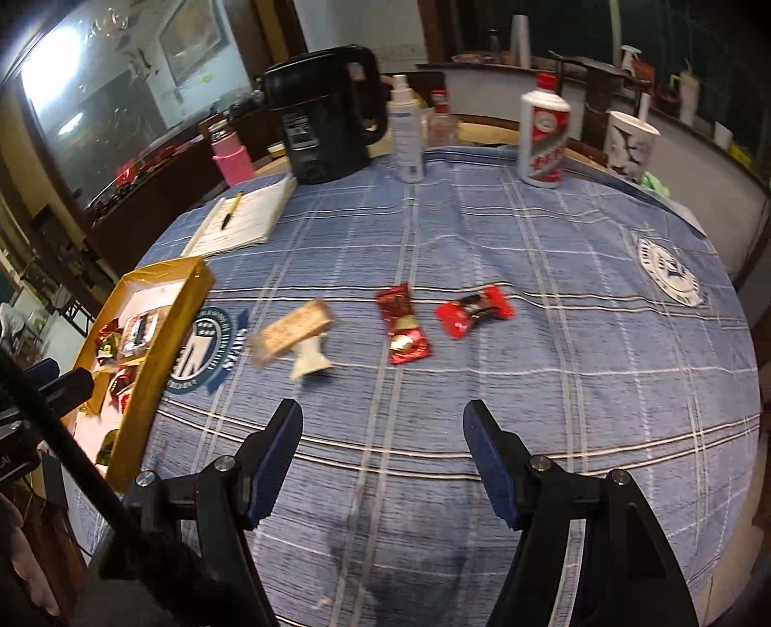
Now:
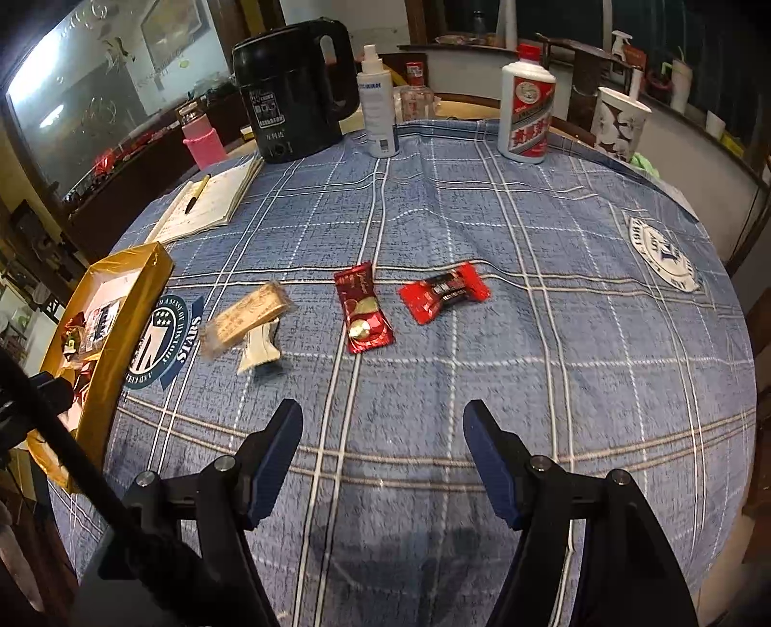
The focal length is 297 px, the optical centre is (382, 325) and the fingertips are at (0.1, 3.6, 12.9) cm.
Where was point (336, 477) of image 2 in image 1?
[381, 471]
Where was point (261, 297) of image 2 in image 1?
[308, 313]
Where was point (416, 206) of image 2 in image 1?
[447, 232]
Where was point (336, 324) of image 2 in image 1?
[379, 338]
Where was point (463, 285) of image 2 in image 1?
[490, 305]
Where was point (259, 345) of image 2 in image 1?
[309, 355]
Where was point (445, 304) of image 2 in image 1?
[474, 321]
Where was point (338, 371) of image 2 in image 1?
[382, 379]
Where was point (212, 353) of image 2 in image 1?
[261, 363]
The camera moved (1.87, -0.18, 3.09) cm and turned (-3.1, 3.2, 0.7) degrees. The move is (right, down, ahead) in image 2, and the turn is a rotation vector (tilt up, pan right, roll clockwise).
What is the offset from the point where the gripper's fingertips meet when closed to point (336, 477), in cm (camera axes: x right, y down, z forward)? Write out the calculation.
Same point in image 1: (381, 471)
Lens distortion: too large to triangulate
Depth ≈ 16.9 cm
Right of the camera ≈ -2.9 cm
Down from the camera ≈ 9.6 cm
Offset = (right, down, depth) - fingertips = (-2.9, 9.6, 16.9) - (0.1, 3.6, 12.9) = (-3.0, 6.0, 4.0) cm
If I closed now, would that point be between the fingertips? no
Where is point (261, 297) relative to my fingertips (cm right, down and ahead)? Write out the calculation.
Same point in image 1: (308, 313)
Lens distortion: too large to triangulate
Depth ≈ 24.4 cm
Right of the camera ≈ -10.6 cm
Down from the camera ≈ -2.4 cm
Offset = (right, down, depth) - fingertips = (-10.6, -2.4, 24.4) - (0.1, 3.6, 12.9) = (-10.7, -6.0, 11.5) cm
If I closed now, would that point be between the fingertips? no
